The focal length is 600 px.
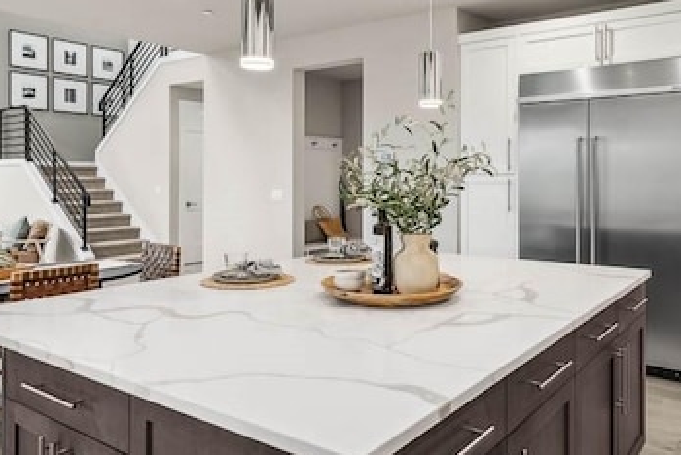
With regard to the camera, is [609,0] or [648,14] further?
[609,0]

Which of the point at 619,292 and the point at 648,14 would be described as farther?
the point at 648,14

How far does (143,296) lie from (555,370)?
142 cm

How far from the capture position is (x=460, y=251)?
16.2 feet

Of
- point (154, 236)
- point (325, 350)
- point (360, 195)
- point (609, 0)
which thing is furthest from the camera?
point (154, 236)

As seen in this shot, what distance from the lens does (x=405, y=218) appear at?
6.60 feet

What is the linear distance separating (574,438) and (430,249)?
0.74 meters

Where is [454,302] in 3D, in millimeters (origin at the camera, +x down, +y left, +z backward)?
(250, -394, -2074)

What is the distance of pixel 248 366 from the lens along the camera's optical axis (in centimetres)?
142

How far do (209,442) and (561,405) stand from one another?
1051 millimetres

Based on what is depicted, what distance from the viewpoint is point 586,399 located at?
6.62 feet

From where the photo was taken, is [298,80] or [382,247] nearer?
[382,247]

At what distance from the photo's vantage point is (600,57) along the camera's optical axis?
4045mm

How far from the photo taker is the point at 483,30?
16.5 feet

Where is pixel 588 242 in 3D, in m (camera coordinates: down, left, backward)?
(0.10, -1.72, -4.08)

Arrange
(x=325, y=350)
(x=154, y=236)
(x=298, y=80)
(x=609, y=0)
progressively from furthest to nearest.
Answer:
(x=154, y=236)
(x=298, y=80)
(x=609, y=0)
(x=325, y=350)

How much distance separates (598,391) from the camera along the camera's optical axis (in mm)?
2134

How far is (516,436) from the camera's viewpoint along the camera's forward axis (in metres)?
1.52

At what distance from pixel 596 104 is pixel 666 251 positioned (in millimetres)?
1081

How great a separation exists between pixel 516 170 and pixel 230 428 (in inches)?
148

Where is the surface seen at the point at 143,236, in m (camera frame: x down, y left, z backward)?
(0.08, 2.60, -8.29)

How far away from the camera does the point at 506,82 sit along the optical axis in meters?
4.54

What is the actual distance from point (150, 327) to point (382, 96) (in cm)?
384
